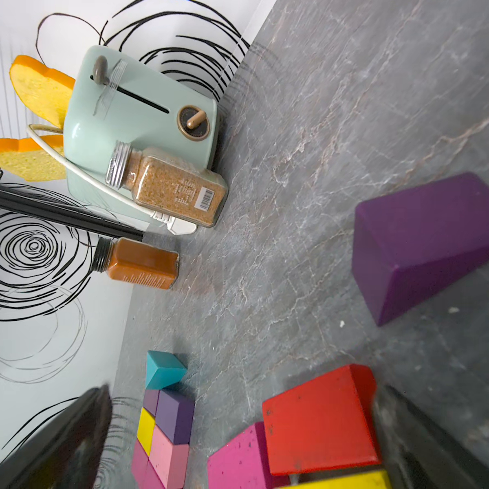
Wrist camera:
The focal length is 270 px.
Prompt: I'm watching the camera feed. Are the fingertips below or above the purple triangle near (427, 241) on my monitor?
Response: In the image, the fingertips are below the purple triangle near (427, 241).

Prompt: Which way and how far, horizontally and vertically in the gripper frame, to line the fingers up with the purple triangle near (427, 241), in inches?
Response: Shift 2.2 in right and 2.0 in up.

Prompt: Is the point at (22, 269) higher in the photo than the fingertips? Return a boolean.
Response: True.

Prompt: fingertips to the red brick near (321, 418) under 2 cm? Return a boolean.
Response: false

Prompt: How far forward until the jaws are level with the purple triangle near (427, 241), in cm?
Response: 1.4 cm forward.

